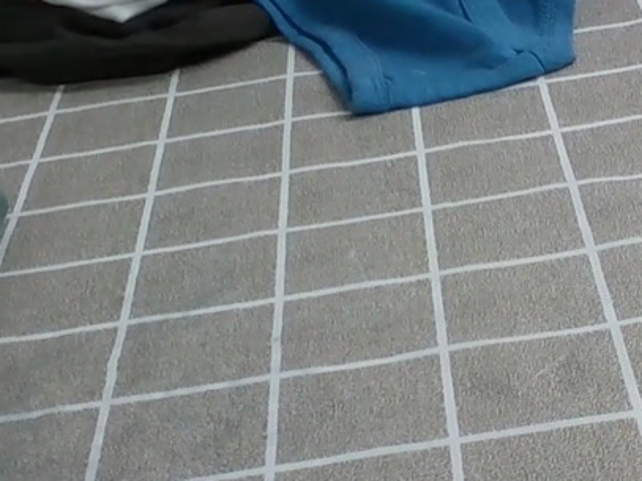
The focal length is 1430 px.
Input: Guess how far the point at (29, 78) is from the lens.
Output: 60.8 centimetres.
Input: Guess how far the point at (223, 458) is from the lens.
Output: 38.3 centimetres.
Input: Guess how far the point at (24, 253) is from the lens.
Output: 49.1 centimetres.
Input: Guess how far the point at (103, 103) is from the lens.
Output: 58.2 centimetres.
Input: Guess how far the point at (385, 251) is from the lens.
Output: 45.3 centimetres.
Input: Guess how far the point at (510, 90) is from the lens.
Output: 53.0 centimetres.
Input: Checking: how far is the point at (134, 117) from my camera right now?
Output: Roughly 56.6 centimetres.
